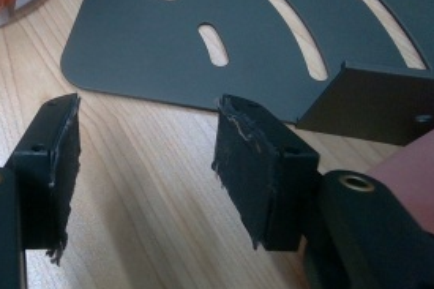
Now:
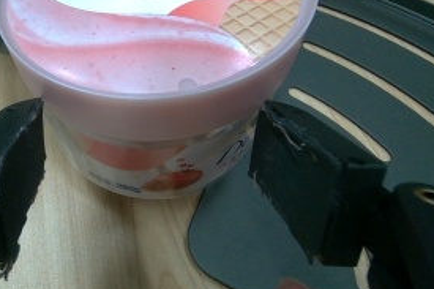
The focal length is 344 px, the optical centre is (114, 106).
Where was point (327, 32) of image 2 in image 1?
out of view
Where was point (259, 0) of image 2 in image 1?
out of view
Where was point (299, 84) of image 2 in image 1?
out of view
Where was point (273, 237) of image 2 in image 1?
[141, 48]
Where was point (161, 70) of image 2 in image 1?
out of view
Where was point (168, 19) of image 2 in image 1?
out of view
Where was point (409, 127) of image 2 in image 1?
out of view
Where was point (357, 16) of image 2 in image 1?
out of view
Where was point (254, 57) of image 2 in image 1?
out of view
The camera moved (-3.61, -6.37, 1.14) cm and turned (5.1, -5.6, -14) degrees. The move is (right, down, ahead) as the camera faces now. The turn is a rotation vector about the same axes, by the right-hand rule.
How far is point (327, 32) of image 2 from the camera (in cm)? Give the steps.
Same point in image 1: out of view, so can't triangulate
Depth ≈ 21.7 cm
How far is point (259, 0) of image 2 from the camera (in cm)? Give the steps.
Same point in image 1: out of view, so can't triangulate
Depth ≈ 8.2 cm
